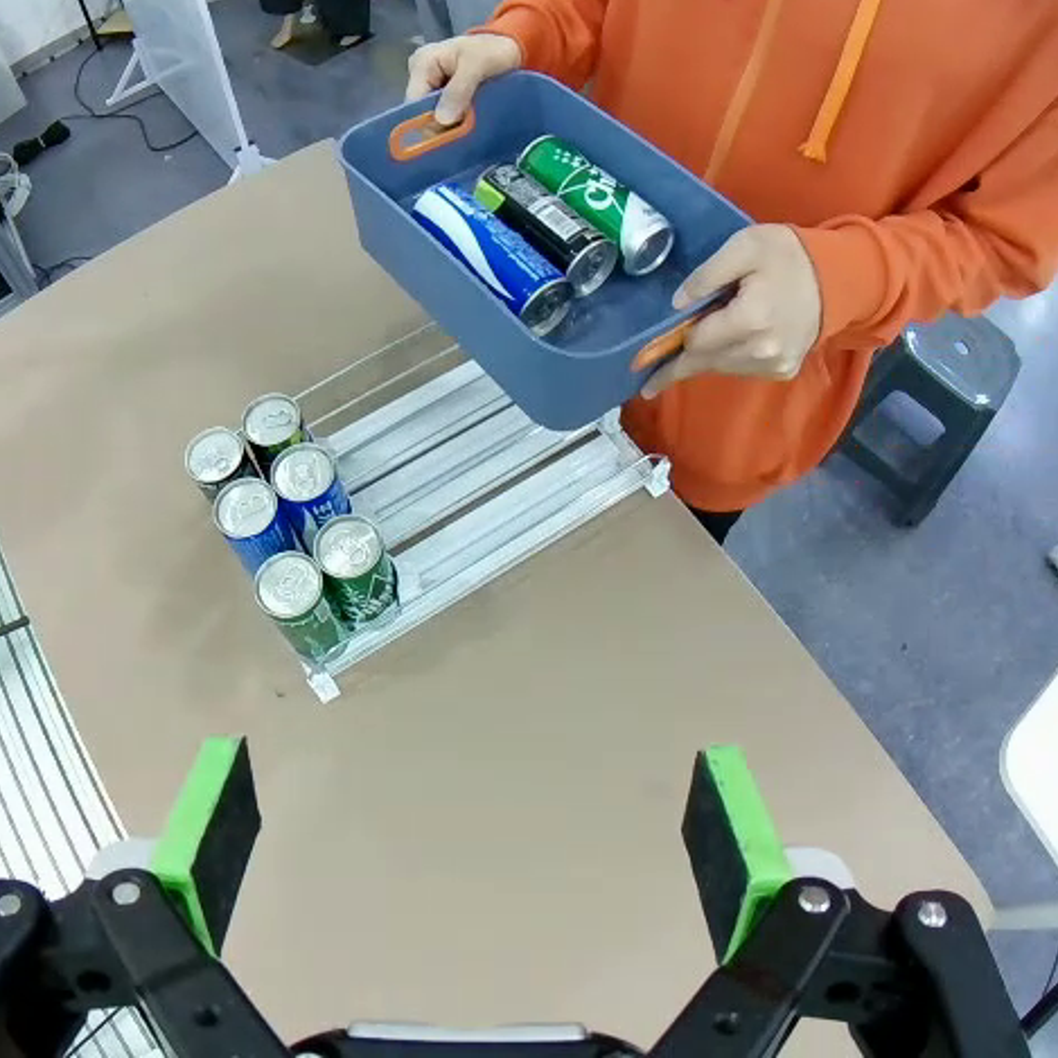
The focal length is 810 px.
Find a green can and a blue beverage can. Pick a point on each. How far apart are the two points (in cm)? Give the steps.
Green can: pixel (350, 551), depth ≈ 59.6 cm
Blue beverage can: pixel (305, 472), depth ≈ 62.5 cm
Gap in the image plane ≈ 7.3 cm
Depth gap = 62.5 - 59.6 = 2.9 cm
Straight-line distance = √(gap in the image plane² + depth gap²) = √(7.3² + 2.9²) = 7.9 cm
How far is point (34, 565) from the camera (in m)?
0.760
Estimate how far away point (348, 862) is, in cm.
63.6
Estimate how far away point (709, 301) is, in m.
0.479
